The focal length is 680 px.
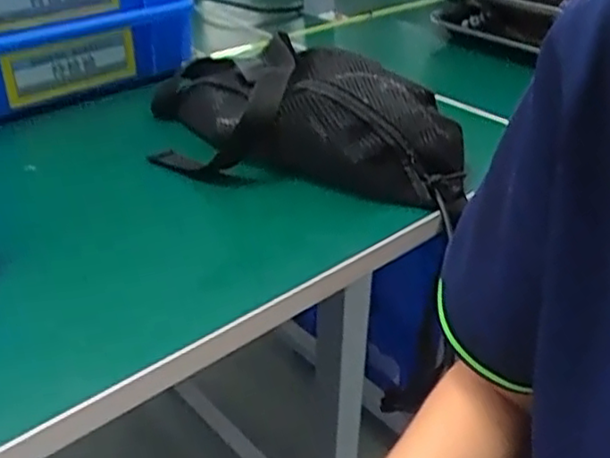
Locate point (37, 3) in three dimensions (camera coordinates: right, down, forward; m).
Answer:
(-0.265, -0.224, 0.678)

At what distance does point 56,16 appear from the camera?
64.3 cm

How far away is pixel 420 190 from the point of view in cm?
49.5

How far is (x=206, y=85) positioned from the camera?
0.593 m

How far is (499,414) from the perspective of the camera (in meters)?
0.372

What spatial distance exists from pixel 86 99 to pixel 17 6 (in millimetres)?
114

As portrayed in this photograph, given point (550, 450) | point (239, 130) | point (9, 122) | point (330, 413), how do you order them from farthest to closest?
point (330, 413) > point (9, 122) > point (239, 130) > point (550, 450)

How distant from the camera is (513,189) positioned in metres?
0.308

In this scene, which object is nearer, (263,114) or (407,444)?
(407,444)

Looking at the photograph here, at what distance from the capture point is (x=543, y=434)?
0.321 m

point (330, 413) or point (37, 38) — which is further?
point (330, 413)

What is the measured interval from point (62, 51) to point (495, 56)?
0.479 m

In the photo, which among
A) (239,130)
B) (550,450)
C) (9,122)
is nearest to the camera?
(550,450)

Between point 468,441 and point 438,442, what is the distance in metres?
0.017

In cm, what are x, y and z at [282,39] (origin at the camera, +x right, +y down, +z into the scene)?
(-2.0, -16.8, 60.3)

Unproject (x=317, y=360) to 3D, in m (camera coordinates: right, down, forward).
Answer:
(0.016, 0.166, 0.854)

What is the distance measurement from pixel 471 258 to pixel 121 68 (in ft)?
1.575

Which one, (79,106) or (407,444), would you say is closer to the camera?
(407,444)

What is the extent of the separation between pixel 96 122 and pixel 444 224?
35.9 centimetres

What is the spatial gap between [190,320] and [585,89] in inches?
20.80

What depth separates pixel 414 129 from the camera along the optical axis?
508 millimetres

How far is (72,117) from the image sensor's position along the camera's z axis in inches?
25.93

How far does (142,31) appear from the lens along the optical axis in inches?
28.55
